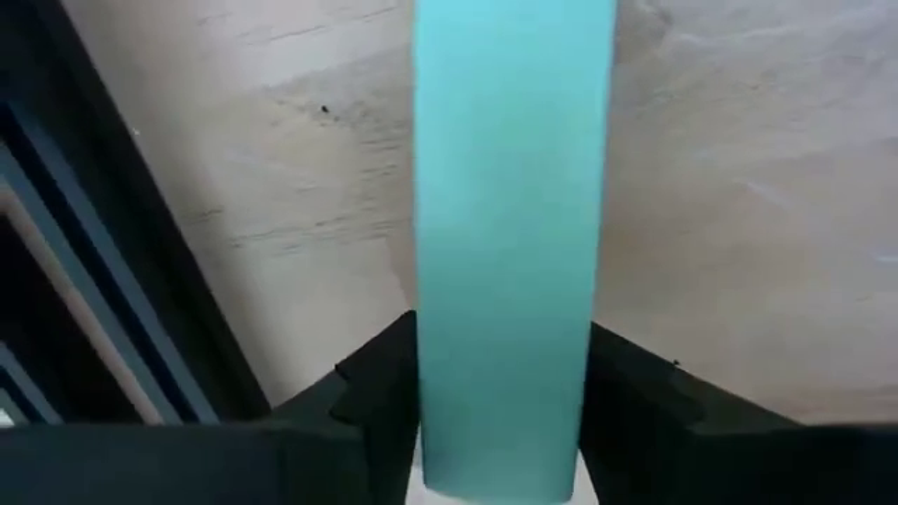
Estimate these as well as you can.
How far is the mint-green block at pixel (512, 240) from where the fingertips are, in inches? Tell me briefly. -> Measured from the fingertips, the mint-green block at pixel (512, 240) is 1.4 in away.
